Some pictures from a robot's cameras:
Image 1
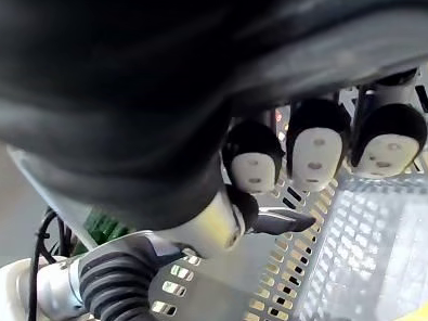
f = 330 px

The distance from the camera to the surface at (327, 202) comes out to 36.0 centimetres.
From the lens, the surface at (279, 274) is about 31.6 centimetres away.
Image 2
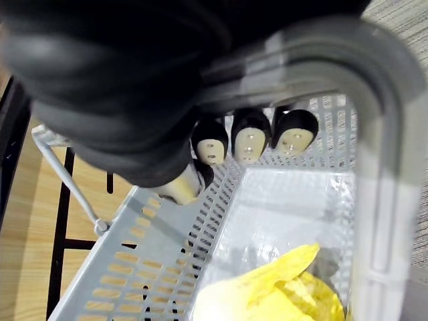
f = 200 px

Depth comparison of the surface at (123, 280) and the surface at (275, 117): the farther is the surface at (123, 280).
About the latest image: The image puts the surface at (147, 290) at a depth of 24.6 centimetres.
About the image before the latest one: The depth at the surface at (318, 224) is 35.1 centimetres.
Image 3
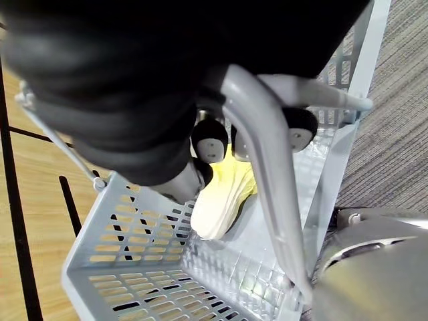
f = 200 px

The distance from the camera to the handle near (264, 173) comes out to 6.4 centimetres.
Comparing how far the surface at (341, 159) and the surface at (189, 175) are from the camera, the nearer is the surface at (189, 175).
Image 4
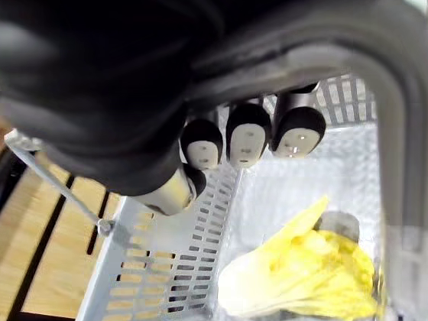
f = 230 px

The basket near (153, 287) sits 25.5 centimetres from the camera.
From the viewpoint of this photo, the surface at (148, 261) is 25.2 centimetres away.
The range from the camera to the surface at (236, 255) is 32.4 centimetres.
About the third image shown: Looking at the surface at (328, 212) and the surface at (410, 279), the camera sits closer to the surface at (410, 279).
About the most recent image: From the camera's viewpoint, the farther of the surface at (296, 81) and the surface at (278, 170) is the surface at (278, 170).
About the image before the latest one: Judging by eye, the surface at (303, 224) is 27.1 centimetres from the camera.
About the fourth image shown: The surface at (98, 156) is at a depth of 6.1 centimetres.
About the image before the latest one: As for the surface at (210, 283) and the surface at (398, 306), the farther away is the surface at (210, 283).
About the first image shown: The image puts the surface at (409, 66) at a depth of 6.0 centimetres.
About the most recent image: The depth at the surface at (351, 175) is 28.3 centimetres.
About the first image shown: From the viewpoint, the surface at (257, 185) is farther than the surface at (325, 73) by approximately 4.6 centimetres.
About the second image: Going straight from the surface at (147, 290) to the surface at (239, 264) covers 13.5 centimetres.
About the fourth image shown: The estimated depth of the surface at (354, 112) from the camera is 29.6 centimetres.
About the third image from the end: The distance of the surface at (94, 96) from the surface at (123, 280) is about 23.6 centimetres.
